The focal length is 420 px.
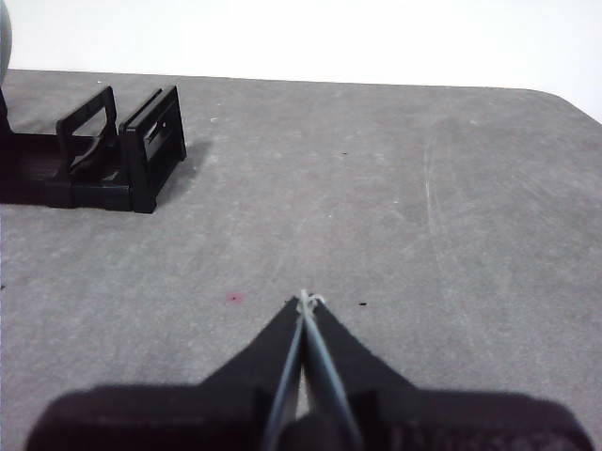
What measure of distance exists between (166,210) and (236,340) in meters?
0.164

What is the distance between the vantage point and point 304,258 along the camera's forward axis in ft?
1.078

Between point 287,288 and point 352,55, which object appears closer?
point 287,288

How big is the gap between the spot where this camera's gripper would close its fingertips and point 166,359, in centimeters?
15.0

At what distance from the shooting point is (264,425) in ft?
0.227

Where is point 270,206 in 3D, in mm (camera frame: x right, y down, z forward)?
(-35, -16, 390)

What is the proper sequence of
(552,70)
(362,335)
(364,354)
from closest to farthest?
(364,354), (362,335), (552,70)

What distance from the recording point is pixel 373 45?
67.4 centimetres

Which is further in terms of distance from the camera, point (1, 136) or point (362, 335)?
point (1, 136)

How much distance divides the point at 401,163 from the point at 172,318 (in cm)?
30.3

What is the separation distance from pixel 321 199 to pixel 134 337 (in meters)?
0.208

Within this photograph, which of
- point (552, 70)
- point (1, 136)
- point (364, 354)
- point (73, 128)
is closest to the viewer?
point (364, 354)

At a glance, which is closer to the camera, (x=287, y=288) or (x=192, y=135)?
(x=287, y=288)

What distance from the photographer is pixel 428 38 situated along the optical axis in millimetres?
666

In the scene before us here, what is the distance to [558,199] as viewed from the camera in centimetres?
41.5

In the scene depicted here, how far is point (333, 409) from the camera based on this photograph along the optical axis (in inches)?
3.36

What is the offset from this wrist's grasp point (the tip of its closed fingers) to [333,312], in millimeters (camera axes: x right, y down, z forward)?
(17, 33, 150)

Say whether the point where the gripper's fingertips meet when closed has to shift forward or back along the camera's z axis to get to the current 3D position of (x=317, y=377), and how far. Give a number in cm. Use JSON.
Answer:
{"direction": "back", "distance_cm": 3.3}

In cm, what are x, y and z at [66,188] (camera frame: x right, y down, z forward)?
(-20.7, -3.1, 36.5)

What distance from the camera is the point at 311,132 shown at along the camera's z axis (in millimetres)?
536

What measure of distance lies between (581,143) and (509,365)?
40.1 centimetres

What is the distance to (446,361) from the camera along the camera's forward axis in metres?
0.254

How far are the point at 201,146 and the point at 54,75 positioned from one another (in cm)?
37.7

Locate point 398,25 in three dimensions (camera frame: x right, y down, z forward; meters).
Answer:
(0.139, -0.306, 0.657)

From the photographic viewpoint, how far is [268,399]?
7.1cm

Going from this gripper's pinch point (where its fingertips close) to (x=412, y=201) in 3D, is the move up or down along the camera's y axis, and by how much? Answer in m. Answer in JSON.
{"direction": "up", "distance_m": 0.047}

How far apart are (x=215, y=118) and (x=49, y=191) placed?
24.6 centimetres
